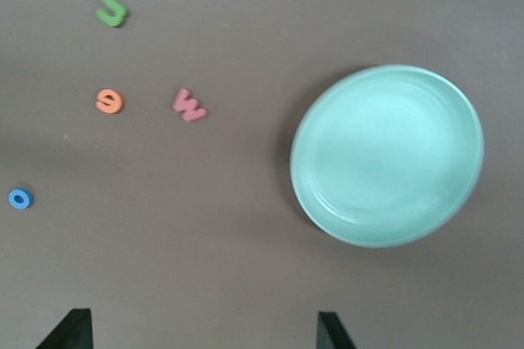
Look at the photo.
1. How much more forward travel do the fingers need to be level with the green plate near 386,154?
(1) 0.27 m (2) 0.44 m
(1)
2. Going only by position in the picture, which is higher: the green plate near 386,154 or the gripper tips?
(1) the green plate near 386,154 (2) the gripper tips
(1)
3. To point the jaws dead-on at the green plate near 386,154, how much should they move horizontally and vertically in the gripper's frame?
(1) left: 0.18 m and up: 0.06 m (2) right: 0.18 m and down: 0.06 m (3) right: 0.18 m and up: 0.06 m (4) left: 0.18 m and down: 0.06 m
(3)
